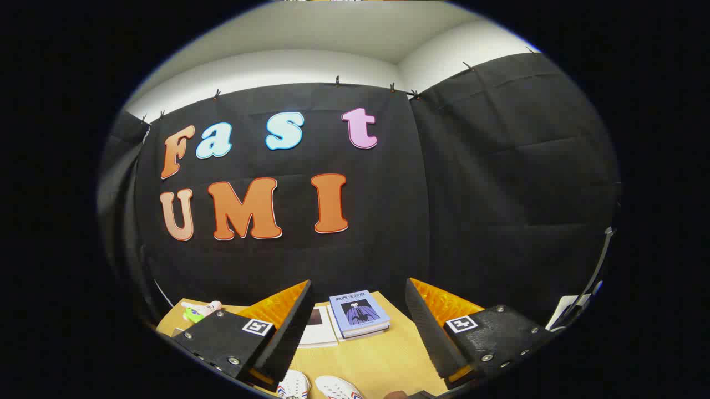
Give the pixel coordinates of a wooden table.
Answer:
(383,360)

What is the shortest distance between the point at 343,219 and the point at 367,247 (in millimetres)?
193

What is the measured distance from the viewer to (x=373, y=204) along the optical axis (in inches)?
34.15

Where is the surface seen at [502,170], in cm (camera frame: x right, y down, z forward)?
(58.3, -17.1, 55.7)

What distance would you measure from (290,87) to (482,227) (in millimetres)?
1282

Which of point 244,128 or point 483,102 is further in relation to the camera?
point 244,128

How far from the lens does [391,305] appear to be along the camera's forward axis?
63.6cm

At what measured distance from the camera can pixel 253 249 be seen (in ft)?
2.282

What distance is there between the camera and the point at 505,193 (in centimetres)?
55.7

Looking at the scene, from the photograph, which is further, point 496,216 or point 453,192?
point 453,192

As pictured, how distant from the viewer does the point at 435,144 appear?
0.865 meters

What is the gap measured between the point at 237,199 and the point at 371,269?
73.3 centimetres

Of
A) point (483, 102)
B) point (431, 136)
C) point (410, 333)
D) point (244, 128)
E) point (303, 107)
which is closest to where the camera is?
point (410, 333)

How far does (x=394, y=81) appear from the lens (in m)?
1.082

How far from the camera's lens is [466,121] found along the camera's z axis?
665mm

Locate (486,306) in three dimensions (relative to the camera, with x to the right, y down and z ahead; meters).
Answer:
(0.596, 0.536, 0.569)

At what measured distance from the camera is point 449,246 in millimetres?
818

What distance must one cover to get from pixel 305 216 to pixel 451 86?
1.085m
